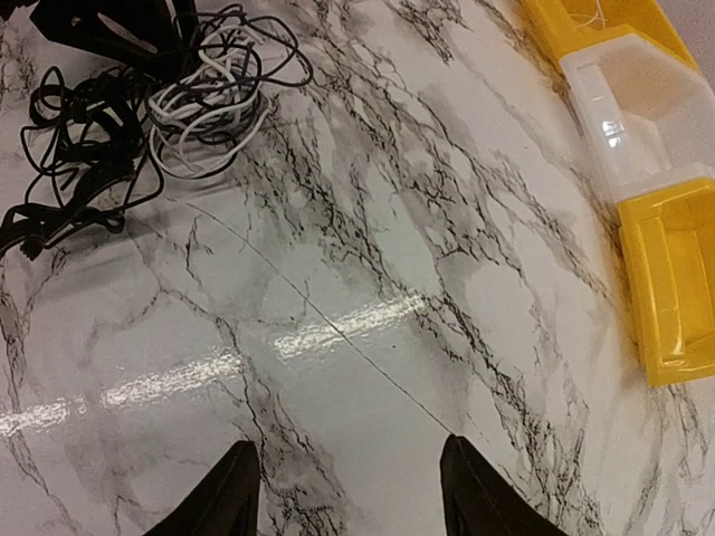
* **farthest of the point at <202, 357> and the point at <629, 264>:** The point at <629, 264>.
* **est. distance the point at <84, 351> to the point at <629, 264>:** 12.4 inches.
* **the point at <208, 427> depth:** 5.9 inches.
